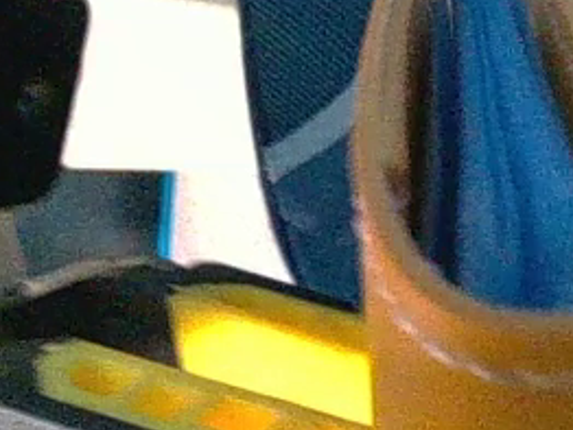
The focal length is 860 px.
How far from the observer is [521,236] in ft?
0.202

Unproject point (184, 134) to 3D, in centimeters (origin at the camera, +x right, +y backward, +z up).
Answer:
(-6.4, -57.6, 5.3)

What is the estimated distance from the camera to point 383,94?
7.0 centimetres

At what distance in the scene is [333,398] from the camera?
163 millimetres

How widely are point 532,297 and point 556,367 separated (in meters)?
0.010

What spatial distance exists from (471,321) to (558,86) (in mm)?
37

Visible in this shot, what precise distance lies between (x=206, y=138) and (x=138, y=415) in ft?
1.510

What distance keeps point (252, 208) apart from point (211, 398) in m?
0.424

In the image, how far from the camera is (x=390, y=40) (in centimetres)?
7.8

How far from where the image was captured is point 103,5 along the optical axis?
1.748ft

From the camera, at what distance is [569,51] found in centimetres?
7.4

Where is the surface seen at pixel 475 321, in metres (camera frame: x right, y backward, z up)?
(0.011, -0.048, -0.006)

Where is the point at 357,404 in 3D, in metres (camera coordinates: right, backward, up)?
(0.014, -0.161, -0.035)

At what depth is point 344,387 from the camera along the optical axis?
0.161 meters

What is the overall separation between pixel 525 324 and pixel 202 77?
53.3 cm

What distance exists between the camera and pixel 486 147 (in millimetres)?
70

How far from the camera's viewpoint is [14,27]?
15.8 centimetres
